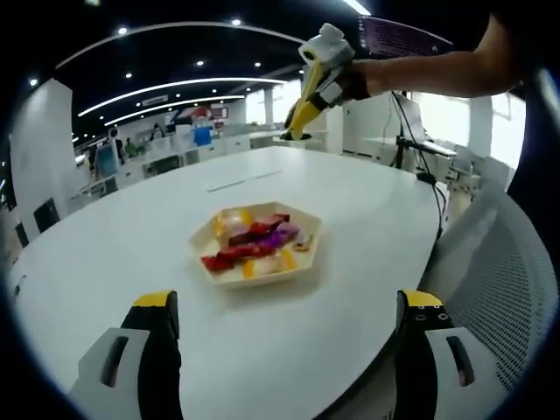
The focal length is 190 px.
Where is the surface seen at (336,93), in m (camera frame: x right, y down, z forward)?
(0.075, -0.181, 0.229)

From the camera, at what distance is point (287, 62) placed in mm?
3827

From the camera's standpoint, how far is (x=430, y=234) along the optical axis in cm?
29.8

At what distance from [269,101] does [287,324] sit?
6.40m

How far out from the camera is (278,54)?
3.35 meters

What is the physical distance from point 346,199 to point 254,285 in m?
0.33

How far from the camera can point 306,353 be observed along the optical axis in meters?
0.14

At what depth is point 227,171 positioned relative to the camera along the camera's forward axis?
2.489 ft

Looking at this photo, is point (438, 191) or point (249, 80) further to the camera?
point (249, 80)

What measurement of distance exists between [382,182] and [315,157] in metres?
0.44

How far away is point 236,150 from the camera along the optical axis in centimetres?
251.1

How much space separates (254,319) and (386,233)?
27.9 cm

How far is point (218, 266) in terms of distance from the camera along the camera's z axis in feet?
0.79

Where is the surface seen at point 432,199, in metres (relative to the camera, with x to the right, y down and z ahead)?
(0.463, -0.046, 0.450)

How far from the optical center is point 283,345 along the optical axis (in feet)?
0.51

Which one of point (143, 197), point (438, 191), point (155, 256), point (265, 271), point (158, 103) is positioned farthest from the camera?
point (158, 103)

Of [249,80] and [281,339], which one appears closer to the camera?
[281,339]

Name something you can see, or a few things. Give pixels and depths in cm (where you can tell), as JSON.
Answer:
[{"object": "grey mesh chair", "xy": [499, 280]}, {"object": "thin strip", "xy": [245, 179], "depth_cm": 64.2}]
